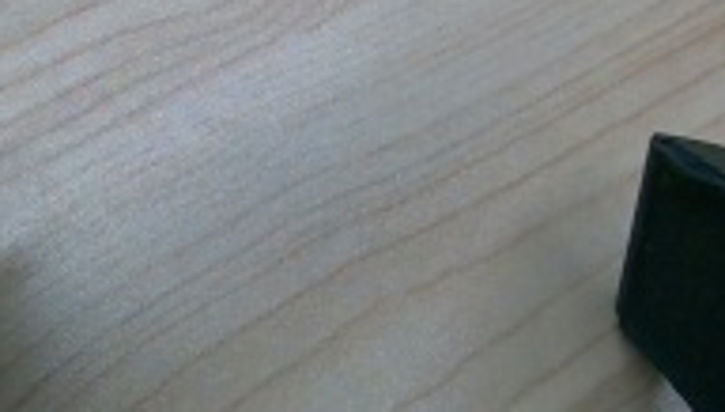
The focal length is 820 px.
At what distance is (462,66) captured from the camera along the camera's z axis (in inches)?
4.66

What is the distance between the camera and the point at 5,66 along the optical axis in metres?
0.107

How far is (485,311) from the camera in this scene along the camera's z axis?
104mm

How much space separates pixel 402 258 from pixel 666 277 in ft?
0.099

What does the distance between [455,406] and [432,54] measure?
0.161ft

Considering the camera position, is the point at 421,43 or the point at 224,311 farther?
the point at 421,43

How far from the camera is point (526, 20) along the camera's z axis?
123 mm

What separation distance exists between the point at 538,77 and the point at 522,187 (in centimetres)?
1.8

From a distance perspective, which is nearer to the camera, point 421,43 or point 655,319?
point 655,319

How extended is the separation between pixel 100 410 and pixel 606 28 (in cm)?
8.8

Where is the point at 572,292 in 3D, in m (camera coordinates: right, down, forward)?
(0.026, 0.011, 0.107)

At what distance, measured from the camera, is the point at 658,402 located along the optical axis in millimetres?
103

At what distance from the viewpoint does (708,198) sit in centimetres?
8.4

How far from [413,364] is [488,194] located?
0.083 feet

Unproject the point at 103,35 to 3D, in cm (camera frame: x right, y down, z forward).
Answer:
(-3.6, -2.4, 11.1)

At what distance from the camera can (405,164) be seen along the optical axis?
0.363 ft

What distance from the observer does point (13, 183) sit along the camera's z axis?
0.100 meters

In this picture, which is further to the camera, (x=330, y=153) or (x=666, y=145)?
(x=330, y=153)

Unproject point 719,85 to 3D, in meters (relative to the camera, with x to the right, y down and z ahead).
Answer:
(0.049, -0.017, 0.124)

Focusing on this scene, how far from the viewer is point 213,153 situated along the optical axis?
10.7 centimetres

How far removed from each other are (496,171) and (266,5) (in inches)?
1.58
